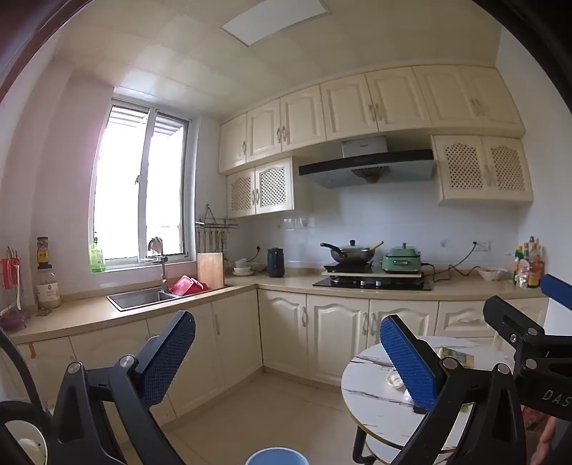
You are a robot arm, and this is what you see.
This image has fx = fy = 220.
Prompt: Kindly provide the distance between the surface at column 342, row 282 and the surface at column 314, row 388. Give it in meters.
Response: roughly 0.81 m

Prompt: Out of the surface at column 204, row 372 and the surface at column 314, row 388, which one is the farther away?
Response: The surface at column 314, row 388 is the farther one.

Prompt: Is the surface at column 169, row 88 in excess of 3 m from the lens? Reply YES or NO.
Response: NO

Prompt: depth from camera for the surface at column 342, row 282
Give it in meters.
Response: Roughly 1.52 m.

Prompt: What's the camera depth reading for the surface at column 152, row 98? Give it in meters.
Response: About 1.51 m.

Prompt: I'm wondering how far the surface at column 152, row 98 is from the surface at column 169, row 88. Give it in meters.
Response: Around 0.21 m.

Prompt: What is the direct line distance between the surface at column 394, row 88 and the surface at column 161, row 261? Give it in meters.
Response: My estimate is 2.14 m.

